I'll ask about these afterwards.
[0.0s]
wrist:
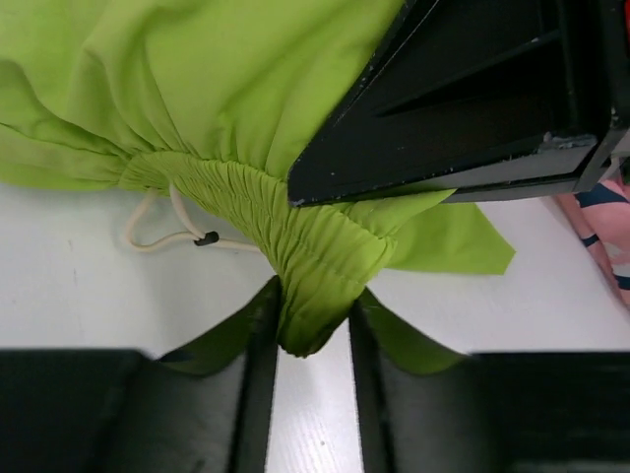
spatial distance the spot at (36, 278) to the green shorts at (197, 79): 258mm
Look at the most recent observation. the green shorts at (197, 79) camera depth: 121mm
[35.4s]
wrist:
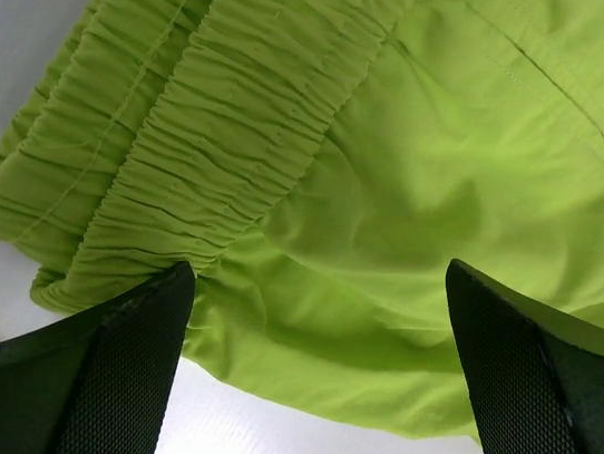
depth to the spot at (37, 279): 137mm
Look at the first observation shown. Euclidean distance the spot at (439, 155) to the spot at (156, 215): 274mm
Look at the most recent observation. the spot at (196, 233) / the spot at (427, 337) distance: 125mm
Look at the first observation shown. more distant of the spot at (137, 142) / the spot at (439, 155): The spot at (137, 142)
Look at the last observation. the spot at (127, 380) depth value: 104mm
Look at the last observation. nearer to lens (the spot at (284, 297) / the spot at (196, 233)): The spot at (196, 233)
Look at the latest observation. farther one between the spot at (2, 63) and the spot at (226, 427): The spot at (226, 427)
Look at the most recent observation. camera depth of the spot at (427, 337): 207mm
